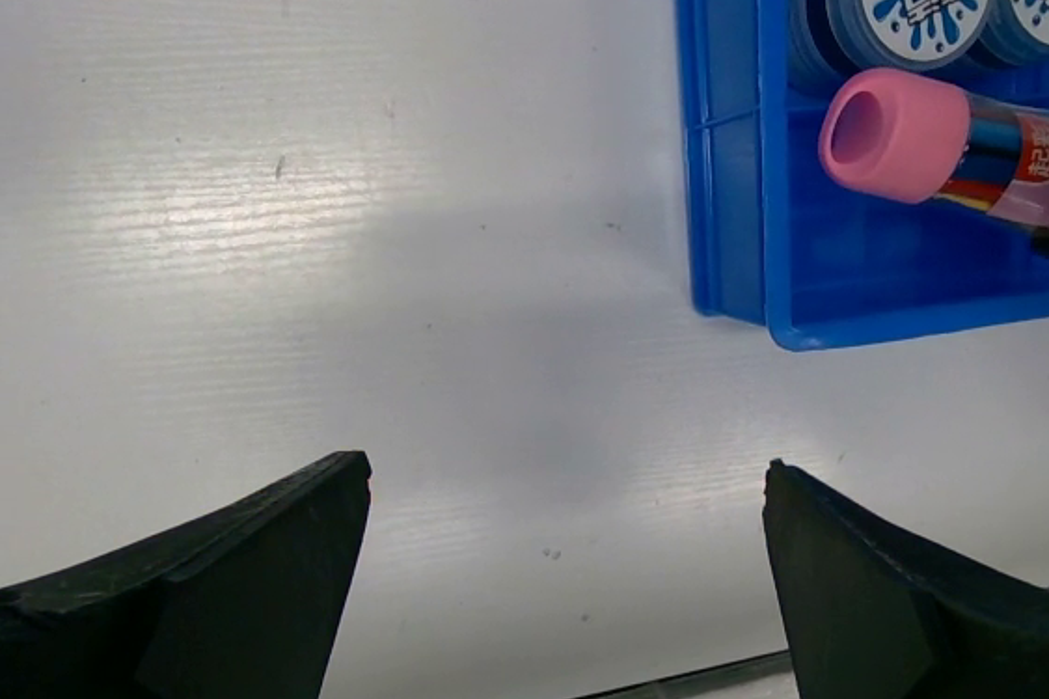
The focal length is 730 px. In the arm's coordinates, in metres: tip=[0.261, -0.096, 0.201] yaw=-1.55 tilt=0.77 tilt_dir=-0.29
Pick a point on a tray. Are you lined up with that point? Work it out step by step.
Tray: at (889, 265)
Spot straight below the gripper: (458, 363)
Error right in the image ≈ 0.219 m
Error up in the image ≈ 0.045 m
Image right, in the arm's axes = (cos(yaw), sin(yaw)) = (cos(-1.55), sin(-1.55)) = (0.021, -1.000)
Image up, in the arm's axes = (-sin(yaw), cos(yaw)) = (1.000, 0.021)
Move = error right · image right + error up · image up = 0.219 · (0.021, -1.000) + 0.045 · (1.000, 0.021) = (0.050, -0.218) m
New position = tip + move = (0.261, -0.096) + (0.050, -0.218) = (0.311, -0.314) m
Length of the move = √(0.050² + (-0.218)²) = 0.224 m
Lined up (within 0.02 m)? 0.224 ≥ 0.02, so no
